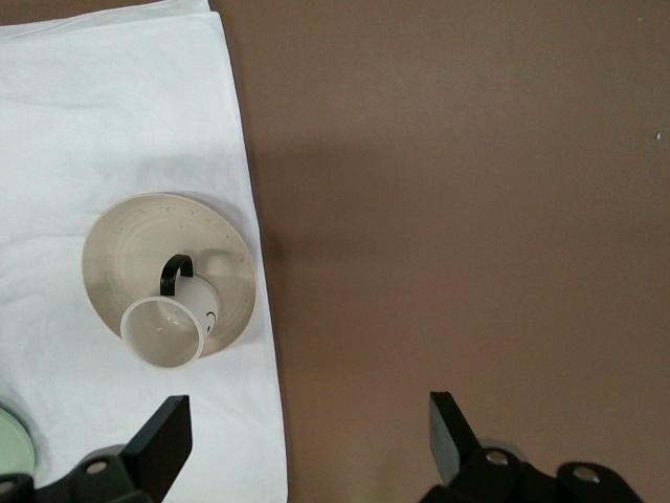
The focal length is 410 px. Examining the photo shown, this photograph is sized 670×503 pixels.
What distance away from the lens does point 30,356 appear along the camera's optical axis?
1.916 ft

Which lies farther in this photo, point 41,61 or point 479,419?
point 479,419

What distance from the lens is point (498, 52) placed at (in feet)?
1.460

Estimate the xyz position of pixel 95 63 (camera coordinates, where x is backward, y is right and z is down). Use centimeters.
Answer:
(-46.0, -27.7, -21.7)

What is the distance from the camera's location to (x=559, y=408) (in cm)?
58.0

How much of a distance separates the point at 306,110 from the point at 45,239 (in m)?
0.382

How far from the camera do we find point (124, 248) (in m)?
0.523

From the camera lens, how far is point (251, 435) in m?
0.608

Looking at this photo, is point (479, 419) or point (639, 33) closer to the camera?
point (639, 33)

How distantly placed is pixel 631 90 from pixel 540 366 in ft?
1.182

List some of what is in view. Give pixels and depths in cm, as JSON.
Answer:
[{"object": "plate", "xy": [126, 236], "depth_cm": 51.6}, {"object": "mug", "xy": [168, 330], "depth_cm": 54.7}]

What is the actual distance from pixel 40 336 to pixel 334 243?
1.458 feet

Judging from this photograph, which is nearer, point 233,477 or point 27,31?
point 27,31

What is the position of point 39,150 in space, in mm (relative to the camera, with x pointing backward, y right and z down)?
(-493, -366, -126)

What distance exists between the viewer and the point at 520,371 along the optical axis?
22.20 inches

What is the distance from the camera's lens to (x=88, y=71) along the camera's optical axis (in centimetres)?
46.3

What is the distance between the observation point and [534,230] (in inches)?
19.79

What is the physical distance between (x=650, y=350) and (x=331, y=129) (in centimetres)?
51.9
